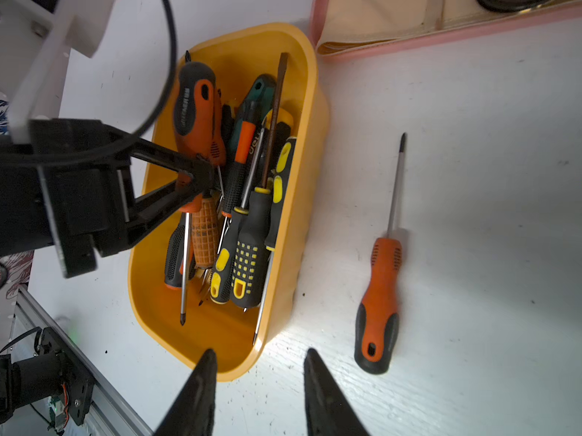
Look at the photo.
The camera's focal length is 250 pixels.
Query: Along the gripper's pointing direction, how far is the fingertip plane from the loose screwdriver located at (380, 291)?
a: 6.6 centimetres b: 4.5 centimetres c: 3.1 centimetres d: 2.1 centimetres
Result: a
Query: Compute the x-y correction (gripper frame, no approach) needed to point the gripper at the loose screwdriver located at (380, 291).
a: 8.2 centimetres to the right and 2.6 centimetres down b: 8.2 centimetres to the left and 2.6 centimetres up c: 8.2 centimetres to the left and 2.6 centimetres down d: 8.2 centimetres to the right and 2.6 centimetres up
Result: a
